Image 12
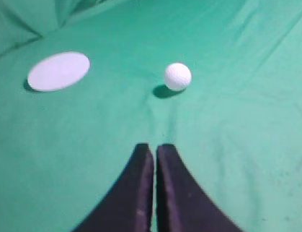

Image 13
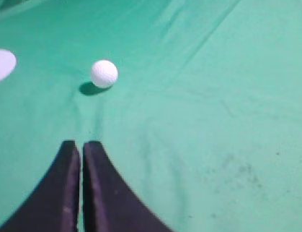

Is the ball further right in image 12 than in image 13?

yes

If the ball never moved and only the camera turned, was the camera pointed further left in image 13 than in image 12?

no

